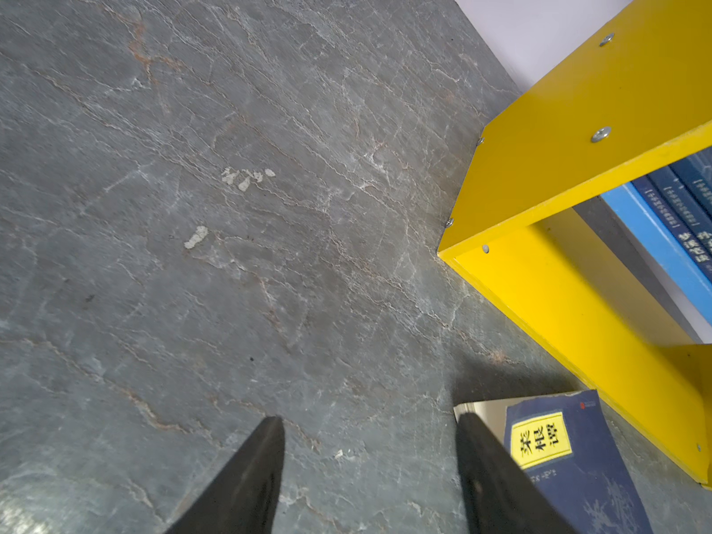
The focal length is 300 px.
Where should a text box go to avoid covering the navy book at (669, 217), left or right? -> left
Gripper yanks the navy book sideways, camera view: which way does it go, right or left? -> left
